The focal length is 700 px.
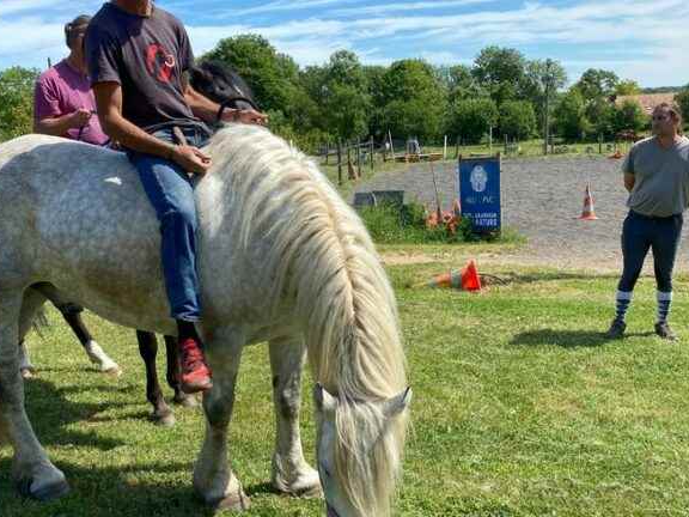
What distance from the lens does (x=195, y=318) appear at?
301 cm

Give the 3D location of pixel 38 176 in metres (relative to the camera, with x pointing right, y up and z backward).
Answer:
(-1.48, 0.40, -3.34)

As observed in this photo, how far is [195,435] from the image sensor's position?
14.2 feet

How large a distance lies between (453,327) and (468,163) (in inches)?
257

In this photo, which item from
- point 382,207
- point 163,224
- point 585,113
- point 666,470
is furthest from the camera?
point 585,113

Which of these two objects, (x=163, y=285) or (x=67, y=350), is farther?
(x=67, y=350)

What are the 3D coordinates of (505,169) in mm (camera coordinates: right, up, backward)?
(7968, 4416, -34765)

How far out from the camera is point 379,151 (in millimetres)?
51234

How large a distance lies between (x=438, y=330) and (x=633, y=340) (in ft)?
5.56

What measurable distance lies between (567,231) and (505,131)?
55852 millimetres

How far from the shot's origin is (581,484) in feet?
11.6

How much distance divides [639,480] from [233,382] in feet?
6.94

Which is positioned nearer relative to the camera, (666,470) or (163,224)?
(163,224)

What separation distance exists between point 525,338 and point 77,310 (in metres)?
3.83

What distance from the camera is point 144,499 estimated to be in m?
3.45

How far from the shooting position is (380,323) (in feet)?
8.79

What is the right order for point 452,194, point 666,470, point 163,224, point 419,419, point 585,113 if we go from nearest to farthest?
point 163,224 → point 666,470 → point 419,419 → point 452,194 → point 585,113

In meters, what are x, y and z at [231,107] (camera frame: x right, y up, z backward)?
(-0.67, 0.89, -4.09)

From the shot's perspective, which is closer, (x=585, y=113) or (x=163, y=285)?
(x=163, y=285)

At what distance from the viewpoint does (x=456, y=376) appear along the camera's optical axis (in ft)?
17.4

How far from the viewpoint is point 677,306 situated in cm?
744

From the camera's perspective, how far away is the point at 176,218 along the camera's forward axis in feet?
9.76

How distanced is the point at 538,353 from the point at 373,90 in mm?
70297
